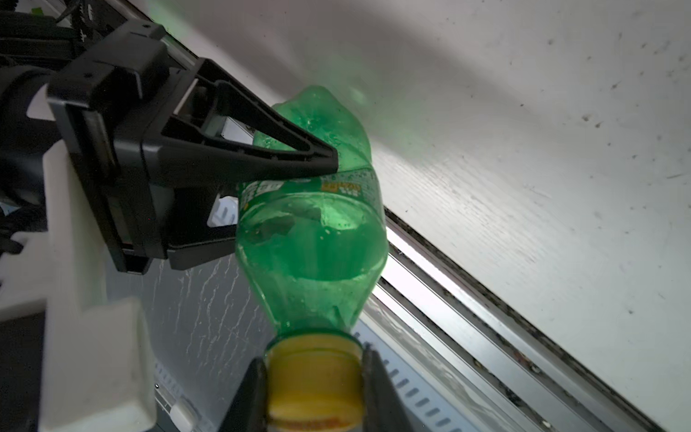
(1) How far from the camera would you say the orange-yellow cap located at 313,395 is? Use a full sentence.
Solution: From the viewpoint of this photo, the orange-yellow cap located at 313,395 is 3.3 inches away.
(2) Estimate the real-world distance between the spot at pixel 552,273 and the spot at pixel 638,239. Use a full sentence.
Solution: The real-world distance between the spot at pixel 552,273 and the spot at pixel 638,239 is approximately 1.8 inches.
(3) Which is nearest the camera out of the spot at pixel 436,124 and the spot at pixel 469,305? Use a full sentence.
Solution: Comparing how far the spot at pixel 436,124 and the spot at pixel 469,305 are from the camera, the nearer is the spot at pixel 436,124.
